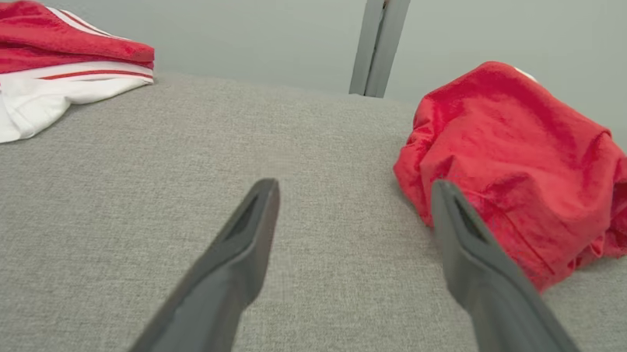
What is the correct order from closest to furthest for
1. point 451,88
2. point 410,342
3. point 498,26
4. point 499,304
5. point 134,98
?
point 499,304 → point 410,342 → point 451,88 → point 134,98 → point 498,26

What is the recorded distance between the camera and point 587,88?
2.605 ft

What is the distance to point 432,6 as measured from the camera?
2.229ft

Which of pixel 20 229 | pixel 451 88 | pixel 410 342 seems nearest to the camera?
pixel 410 342

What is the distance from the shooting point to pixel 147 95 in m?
0.374

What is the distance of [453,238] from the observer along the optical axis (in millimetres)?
85

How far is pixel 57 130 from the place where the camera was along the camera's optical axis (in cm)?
30.7

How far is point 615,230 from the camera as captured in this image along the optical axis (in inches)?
9.25

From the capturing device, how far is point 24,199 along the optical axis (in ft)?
0.798

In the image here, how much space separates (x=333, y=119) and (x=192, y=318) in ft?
1.084

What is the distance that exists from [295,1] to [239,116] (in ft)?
1.292

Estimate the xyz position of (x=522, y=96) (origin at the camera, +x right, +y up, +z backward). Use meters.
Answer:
(0.158, 0.060, -0.275)

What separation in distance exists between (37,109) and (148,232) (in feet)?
0.533

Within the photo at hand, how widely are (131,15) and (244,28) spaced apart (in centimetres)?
18.8

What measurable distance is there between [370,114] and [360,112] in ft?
0.037

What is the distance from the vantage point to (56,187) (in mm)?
253

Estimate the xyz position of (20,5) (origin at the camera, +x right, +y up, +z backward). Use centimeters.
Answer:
(-27.0, 15.8, -36.0)

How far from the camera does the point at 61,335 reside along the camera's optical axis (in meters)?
0.183

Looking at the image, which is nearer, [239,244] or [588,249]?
[239,244]

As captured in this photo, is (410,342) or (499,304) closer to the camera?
(499,304)

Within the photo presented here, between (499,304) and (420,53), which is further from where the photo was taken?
(420,53)

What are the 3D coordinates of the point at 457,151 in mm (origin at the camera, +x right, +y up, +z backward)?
(101, 17, -260)

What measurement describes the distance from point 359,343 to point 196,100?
0.916 ft
